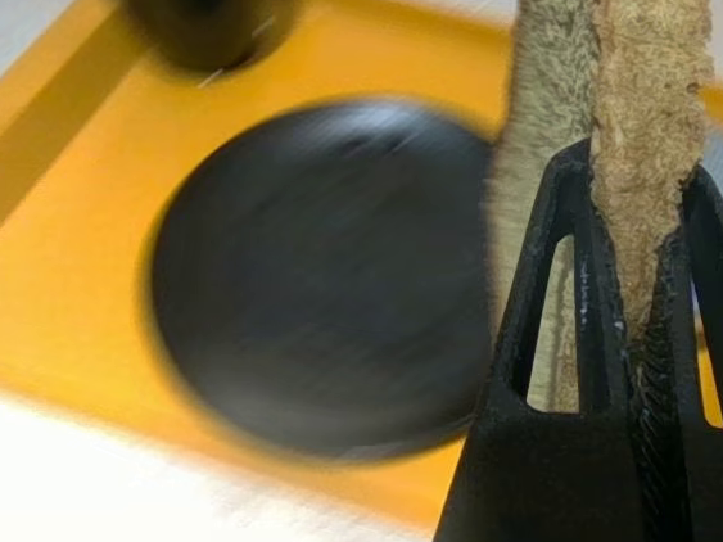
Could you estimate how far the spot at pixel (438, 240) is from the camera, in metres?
0.415 metres.
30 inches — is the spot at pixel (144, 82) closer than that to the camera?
Yes
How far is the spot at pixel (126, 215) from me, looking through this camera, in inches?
About 17.9 inches.
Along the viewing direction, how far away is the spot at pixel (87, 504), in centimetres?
Its depth is about 38.4 centimetres.
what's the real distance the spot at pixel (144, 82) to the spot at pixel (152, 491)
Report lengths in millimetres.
Looks like 233 millimetres.
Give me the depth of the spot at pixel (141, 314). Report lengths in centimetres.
About 42.4 centimetres from the camera.
